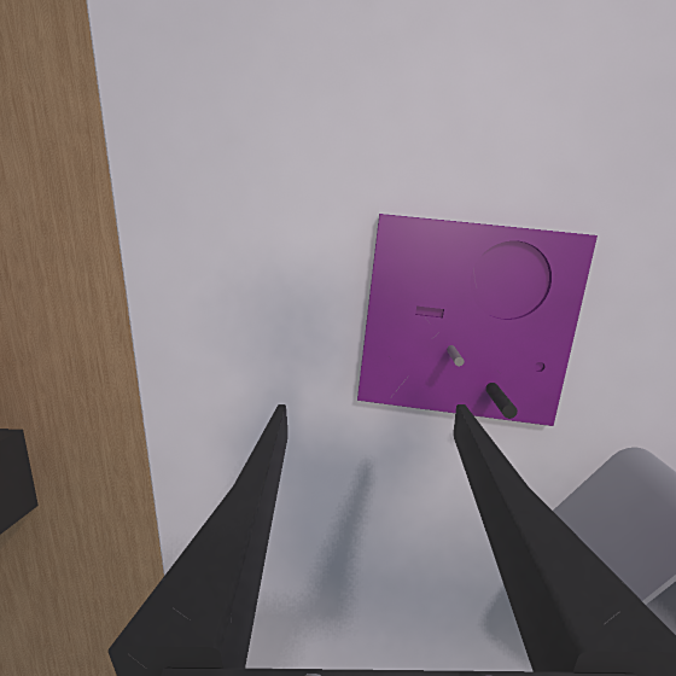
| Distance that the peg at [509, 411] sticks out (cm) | 3.8 centimeters |
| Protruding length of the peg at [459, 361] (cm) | 2.8 centimeters |
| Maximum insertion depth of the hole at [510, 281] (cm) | 0.4 centimeters |
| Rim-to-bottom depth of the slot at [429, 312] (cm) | 0.4 centimeters |
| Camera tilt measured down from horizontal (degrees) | 76° |
